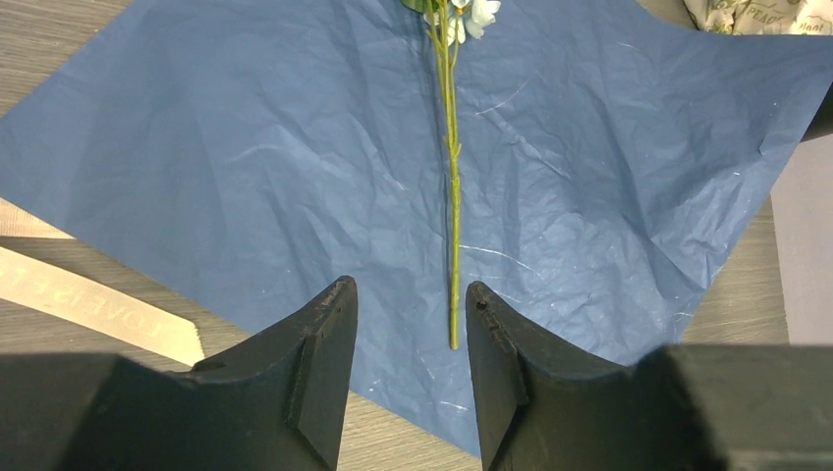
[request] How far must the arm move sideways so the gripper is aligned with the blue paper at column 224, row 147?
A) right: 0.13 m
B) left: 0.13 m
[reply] B)
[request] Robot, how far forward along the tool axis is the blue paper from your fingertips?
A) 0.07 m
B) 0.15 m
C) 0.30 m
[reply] B)
